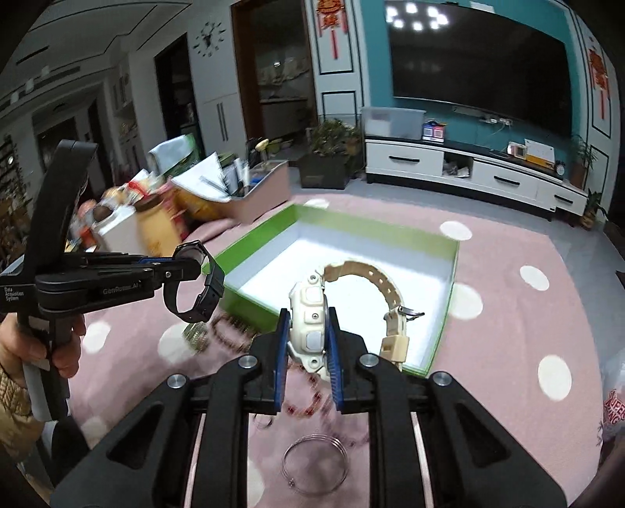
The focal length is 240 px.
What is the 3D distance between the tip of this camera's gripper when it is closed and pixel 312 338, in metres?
0.03

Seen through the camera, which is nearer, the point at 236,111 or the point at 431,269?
the point at 431,269

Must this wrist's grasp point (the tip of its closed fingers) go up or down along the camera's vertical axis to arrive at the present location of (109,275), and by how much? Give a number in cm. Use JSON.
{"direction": "up", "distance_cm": 2.5}

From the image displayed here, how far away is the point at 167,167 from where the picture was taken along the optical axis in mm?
556

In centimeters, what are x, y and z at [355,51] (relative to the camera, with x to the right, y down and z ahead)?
(38.5, -169.5, 145.5)

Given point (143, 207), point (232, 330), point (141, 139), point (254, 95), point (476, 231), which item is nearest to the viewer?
point (232, 330)

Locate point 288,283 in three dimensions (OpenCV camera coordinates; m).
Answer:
(-0.030, 0.044, 0.350)

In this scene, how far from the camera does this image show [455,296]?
0.29 meters

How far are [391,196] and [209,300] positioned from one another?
1679mm

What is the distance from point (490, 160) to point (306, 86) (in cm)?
321.8

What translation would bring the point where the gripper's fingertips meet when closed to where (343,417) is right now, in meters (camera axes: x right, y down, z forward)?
(0.032, 0.118, 0.059)

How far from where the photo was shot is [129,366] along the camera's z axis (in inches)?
9.24

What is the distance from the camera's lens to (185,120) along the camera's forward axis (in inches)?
128.20

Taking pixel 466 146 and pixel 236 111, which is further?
pixel 236 111

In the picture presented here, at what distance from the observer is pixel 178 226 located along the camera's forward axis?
0.49 meters

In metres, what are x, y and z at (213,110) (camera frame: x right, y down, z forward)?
(-1.174, -1.765, 2.413)

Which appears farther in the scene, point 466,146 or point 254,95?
point 254,95

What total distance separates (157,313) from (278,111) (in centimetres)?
338.0

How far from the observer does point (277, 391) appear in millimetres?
65

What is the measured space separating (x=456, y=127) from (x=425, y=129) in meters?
0.35

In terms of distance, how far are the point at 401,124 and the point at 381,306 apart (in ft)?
5.45

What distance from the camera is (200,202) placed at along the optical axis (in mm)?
493

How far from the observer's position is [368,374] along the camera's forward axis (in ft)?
0.23

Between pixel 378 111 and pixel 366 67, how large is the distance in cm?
51.6

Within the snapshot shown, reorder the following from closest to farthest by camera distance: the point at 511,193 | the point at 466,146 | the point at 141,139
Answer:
1. the point at 511,193
2. the point at 466,146
3. the point at 141,139

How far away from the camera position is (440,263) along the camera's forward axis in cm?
30.6

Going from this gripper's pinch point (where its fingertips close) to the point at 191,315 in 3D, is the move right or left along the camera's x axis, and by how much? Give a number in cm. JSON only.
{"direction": "left", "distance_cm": 8.8}
